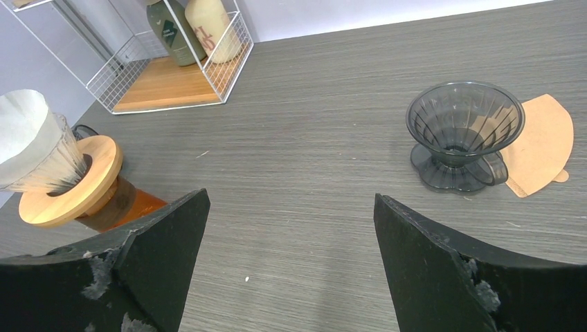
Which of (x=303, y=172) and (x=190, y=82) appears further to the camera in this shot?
(x=190, y=82)

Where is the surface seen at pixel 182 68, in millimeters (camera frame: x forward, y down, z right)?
(694, -231, -263)

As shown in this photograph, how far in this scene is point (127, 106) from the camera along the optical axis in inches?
26.20

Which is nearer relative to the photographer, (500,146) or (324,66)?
(500,146)

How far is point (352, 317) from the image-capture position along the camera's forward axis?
0.295 metres

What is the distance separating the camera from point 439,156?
306 mm

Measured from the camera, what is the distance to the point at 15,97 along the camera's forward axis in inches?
11.33

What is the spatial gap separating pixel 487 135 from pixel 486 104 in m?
0.033

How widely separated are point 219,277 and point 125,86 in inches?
22.57

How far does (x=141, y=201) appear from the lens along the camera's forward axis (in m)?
0.393

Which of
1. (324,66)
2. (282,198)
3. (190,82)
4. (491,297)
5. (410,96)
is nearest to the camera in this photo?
(491,297)

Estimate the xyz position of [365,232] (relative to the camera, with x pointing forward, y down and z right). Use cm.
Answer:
(34.3, 7.5, 8.1)

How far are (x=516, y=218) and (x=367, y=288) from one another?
0.170 meters

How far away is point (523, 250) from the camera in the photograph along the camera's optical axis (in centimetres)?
28.6

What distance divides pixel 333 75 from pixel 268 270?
13.89 inches

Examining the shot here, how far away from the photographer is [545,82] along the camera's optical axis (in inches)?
15.46

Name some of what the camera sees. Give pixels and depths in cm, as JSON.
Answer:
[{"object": "filter", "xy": [28, 138], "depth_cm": 26.4}]

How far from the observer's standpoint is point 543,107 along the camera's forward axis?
1.198 feet
